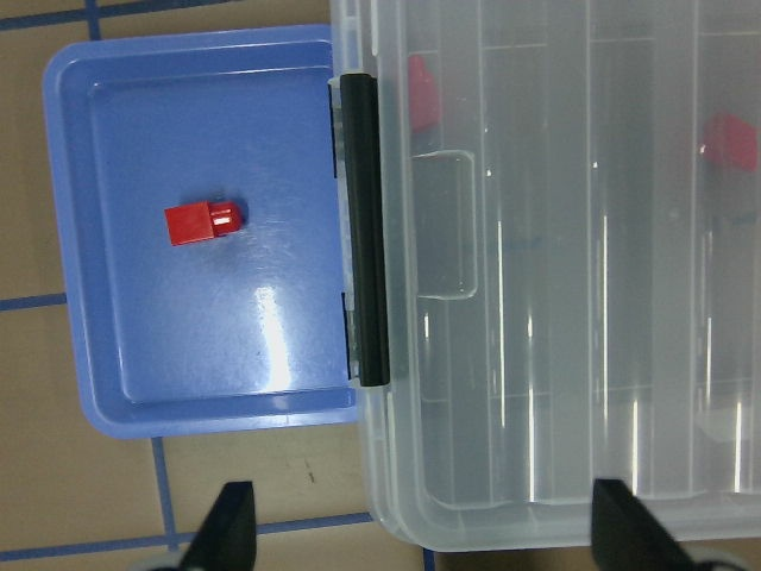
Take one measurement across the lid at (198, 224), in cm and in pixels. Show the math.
Actual size ≈ 33.1 cm
Edge pixels: (185, 36), (214, 429)
Size in pixels = √((214 − 185)² + (429 − 36)²) = 394 px
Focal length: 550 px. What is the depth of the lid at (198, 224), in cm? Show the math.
Depth = focal length × actual size ÷ size in pixels = 550 × 33.1 ÷ 394 = 46.2 cm
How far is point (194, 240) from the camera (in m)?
0.458
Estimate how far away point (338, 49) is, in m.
0.314
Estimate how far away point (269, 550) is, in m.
0.516
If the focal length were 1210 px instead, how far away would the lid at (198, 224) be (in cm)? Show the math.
Depth = focal length × actual size ÷ size in pixels = 1210 × 33.1 ÷ 394 = 101.7 cm
